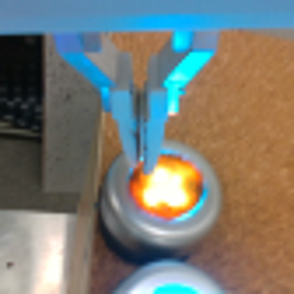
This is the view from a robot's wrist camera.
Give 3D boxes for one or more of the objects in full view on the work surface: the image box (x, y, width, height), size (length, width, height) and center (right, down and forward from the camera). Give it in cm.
- round silver metal container: [102, 140, 118, 119], [6.6, 5.8, 4.2], [0.7, 3.5, 21.1] cm

